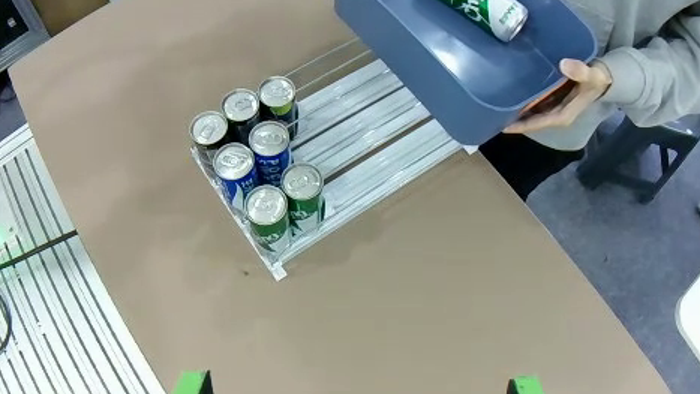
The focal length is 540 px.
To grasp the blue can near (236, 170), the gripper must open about 2 in.
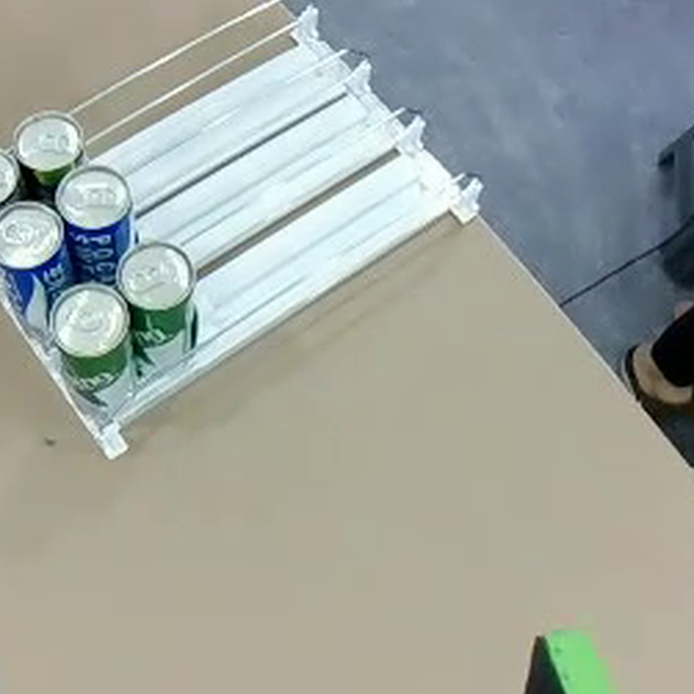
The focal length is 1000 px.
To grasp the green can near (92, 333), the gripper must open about 2 in.
